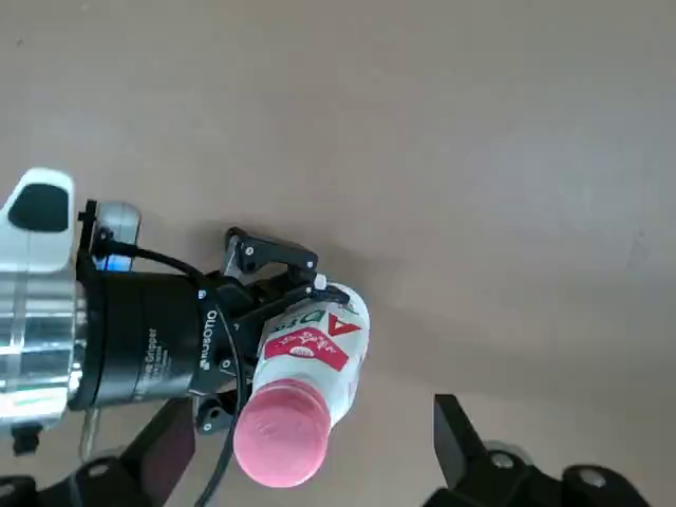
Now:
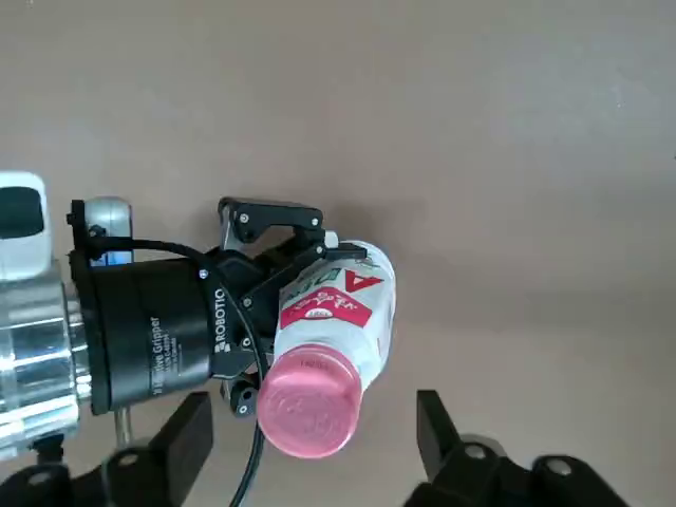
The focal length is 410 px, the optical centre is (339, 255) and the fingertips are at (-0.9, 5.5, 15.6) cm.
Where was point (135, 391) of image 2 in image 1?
[119, 394]
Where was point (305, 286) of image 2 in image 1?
[290, 322]
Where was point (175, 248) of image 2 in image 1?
[179, 265]
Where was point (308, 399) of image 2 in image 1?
[282, 430]
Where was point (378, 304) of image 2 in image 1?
[354, 351]
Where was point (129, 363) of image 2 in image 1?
[120, 367]
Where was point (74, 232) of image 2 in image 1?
[83, 230]
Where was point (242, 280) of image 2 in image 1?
[234, 305]
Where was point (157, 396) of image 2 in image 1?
[137, 403]
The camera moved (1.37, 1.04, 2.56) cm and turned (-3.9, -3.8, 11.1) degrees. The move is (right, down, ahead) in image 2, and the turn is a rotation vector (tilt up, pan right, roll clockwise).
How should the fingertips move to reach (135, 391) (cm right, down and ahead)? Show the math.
Same point in image 1: (119, 394)
Lens distortion: small
Without the rotation = (119, 394) rotated by (3.9, 3.8, -11.1) degrees = (183, 395)
Parallax in x = 183 - 135 = 48 px
Pixels from centre = 183 - 339 = -156 px
Depth = (focal length * move right - pixels from centre * move ahead) / parallax = (410 * 1.37 - (-156) * 2.56) / 48 = (561.7 - (-399.36)) / 48 = 961.06 / 48 = 20.0 cm
Right of the camera = (x - centre x) * depth / focal length = (135 - 339) * 20.0 / 410 = -10.0 cm
Down from the camera = (y - centre y) * depth / focal length = (391 - 255) * 20.0 / 410 = 6.6 cm
Offset = (right, down, depth) - fingertips = (-10.0, 6.6, 20.0) - (-0.9, 5.5, 15.6) = (-9.1, 1.1, 4.4) cm
Is that point where the fingertips would close? no
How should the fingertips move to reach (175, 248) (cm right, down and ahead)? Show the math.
Same point in image 1: (179, 265)
Lens distortion: small
Without the rotation = (179, 265) rotated by (3.9, 3.8, -11.1) degrees = (212, 265)
Parallax in x = 212 - 175 = 37 px
Pixels from centre = 212 - 339 = -127 px
Depth = (focal length * move right - pixels from centre * move ahead) / parallax = (410 * 1.37 - (-127) * 2.56) / 37 = (561.7 - (-325.12)) / 37 = 886.82 / 37 = 24.0 cm
Right of the camera = (x - centre x) * depth / focal length = (175 - 339) * 24.0 / 410 = -9.6 cm
Down from the camera = (y - centre y) * depth / focal length = (248 - 255) * 24.0 / 410 = -0.4 cm
Offset = (right, down, depth) - fingertips = (-9.6, -0.4, 24.0) - (-0.9, 5.5, 15.6) = (-8.7, -5.9, 8.4) cm
Is that point where the fingertips would close? no
